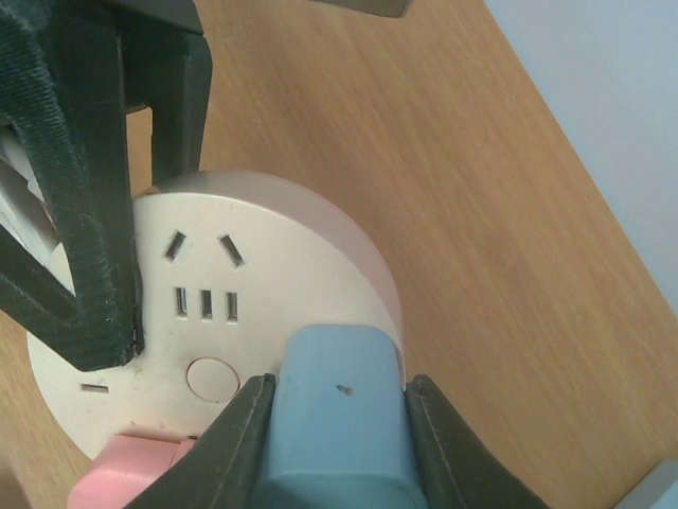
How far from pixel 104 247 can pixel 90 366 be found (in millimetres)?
34

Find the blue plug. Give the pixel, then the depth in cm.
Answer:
(338, 409), 7.4 cm

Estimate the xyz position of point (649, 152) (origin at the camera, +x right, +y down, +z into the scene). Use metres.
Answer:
(0.313, -0.099, 0.410)

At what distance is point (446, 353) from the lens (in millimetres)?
336

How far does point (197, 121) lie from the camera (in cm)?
12.3

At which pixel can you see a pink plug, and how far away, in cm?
[127, 472], 10.1 cm

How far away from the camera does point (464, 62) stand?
0.435 meters

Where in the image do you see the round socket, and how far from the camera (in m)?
(255, 276), 0.094 m

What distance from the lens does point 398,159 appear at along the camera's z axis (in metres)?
0.370

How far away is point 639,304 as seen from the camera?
434 millimetres

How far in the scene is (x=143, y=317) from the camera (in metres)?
0.100

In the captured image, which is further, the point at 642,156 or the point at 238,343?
the point at 642,156

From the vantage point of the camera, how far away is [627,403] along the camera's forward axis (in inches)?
15.44

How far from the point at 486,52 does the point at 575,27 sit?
0.086 meters

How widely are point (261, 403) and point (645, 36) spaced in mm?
473

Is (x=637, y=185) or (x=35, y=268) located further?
(x=637, y=185)

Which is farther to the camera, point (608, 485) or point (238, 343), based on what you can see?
point (608, 485)

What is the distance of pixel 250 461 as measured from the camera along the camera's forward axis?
6.5 cm

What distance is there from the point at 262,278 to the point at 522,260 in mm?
354

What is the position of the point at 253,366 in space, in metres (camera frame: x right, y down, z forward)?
(-0.020, 0.028, 0.103)
